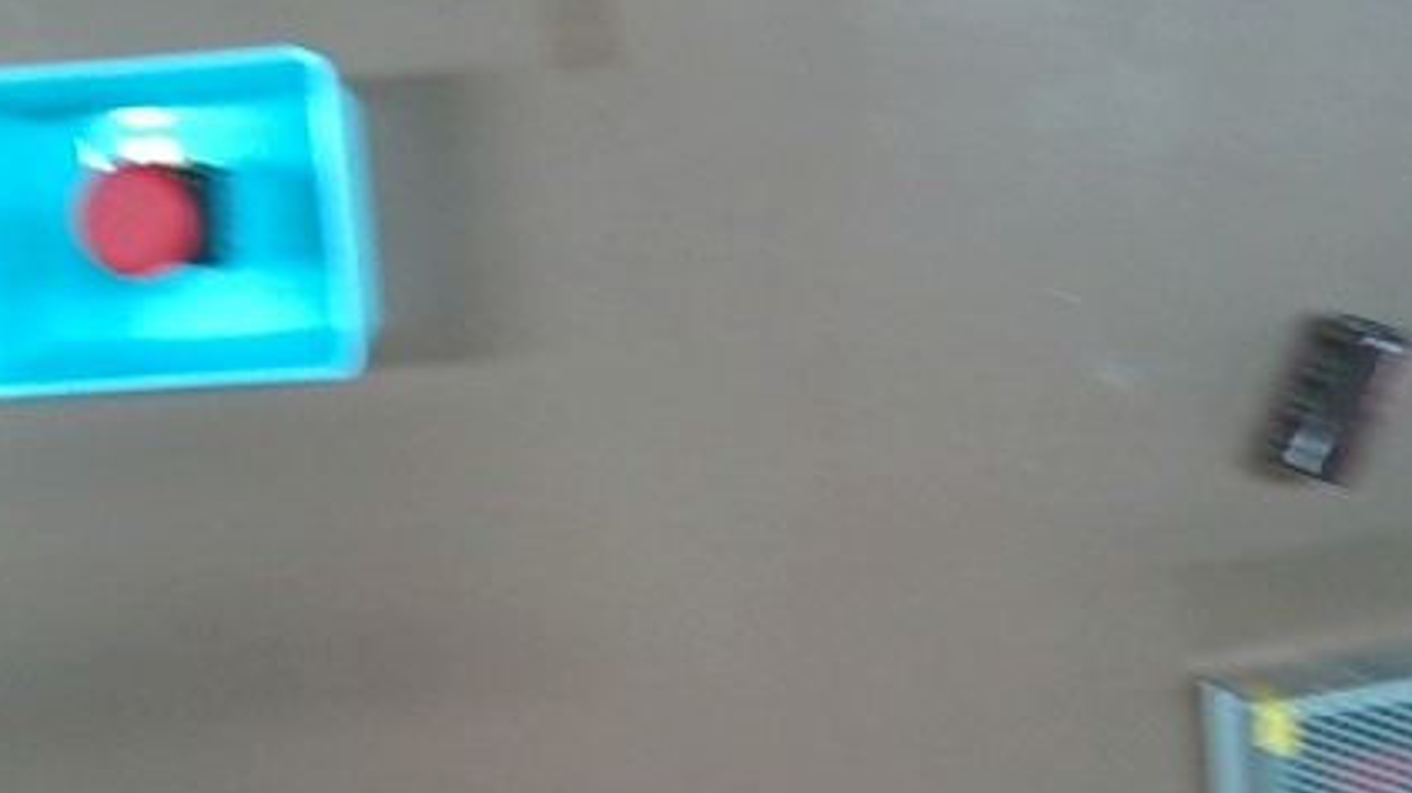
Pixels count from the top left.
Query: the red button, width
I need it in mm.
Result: Something like 40 millimetres.
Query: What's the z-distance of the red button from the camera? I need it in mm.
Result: Somewhere near 429 millimetres.
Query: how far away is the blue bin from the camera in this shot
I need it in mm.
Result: It's 481 millimetres away.
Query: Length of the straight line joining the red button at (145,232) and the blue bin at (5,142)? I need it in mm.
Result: 99 millimetres or so.
